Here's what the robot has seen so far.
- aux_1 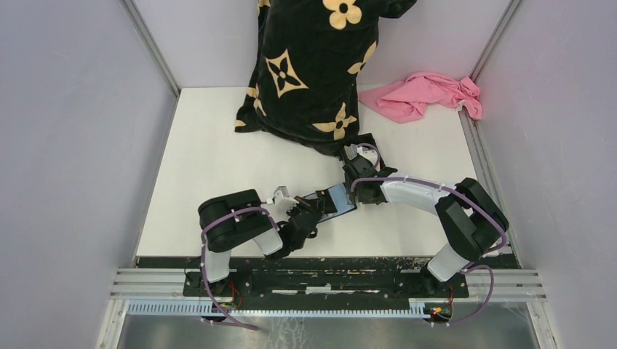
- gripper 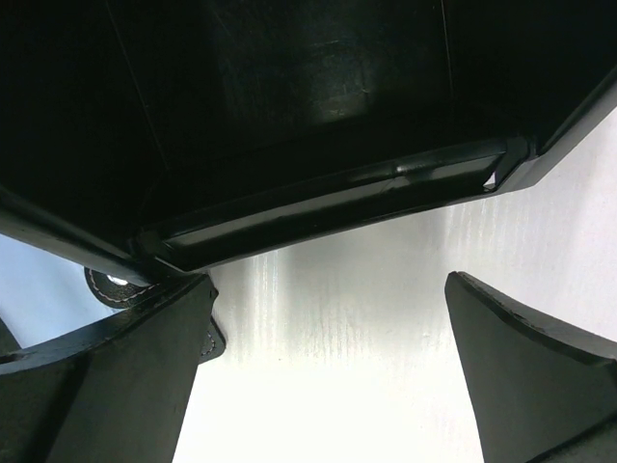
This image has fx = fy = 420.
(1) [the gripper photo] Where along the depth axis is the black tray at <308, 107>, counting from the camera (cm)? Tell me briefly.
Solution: Looks like 13.4 cm.
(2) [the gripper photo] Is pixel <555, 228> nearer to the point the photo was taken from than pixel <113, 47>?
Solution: no
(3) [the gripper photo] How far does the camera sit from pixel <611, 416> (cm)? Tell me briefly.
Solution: Approximately 6.0 cm.
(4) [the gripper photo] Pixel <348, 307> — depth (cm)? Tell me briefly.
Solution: Roughly 16.2 cm.
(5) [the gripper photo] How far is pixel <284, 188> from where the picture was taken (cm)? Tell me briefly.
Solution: Roughly 10.0 cm from the viewpoint.
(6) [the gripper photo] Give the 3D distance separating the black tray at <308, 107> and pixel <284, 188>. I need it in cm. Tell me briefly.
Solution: 4.6 cm
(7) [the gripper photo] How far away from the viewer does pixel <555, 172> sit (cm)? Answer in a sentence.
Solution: Pixel <555, 172> sits about 14.9 cm away.
